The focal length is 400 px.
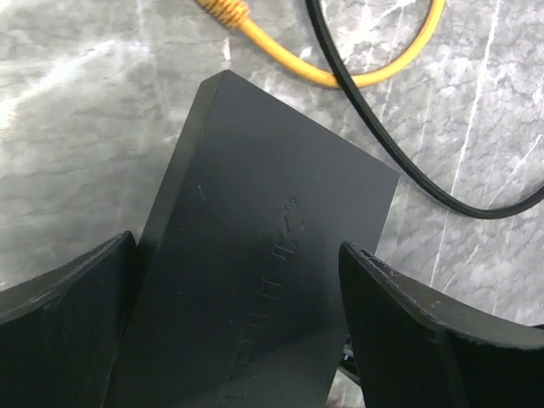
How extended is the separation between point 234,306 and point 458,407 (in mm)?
87

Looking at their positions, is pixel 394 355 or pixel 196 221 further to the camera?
pixel 196 221

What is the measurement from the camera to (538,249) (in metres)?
0.315

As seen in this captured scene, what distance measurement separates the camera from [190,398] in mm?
135

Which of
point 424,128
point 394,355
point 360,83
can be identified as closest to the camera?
point 394,355

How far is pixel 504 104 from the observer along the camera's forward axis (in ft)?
0.902

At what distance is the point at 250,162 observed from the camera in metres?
0.141

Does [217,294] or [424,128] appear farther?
[424,128]

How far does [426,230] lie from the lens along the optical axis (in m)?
0.243

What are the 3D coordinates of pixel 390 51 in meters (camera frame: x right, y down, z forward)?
(0.064, -0.083, 0.216)

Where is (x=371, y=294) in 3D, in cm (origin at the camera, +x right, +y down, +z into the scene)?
(2.7, 2.5, 11.0)

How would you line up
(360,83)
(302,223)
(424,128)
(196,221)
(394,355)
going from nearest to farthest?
(394,355), (196,221), (302,223), (360,83), (424,128)

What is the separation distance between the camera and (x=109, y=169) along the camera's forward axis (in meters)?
0.146

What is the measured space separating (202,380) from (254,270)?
0.042 metres

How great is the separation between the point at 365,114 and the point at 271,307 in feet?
0.355

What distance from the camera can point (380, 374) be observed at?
0.338 ft

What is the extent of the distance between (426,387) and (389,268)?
1.64 inches

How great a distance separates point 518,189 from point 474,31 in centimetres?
11.8

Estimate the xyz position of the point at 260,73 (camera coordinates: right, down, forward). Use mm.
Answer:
(-5, -59, 176)

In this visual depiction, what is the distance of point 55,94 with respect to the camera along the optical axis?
0.442 ft

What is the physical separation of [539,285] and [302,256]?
0.263 m

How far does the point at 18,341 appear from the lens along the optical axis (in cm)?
7.3

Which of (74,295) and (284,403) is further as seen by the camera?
(284,403)
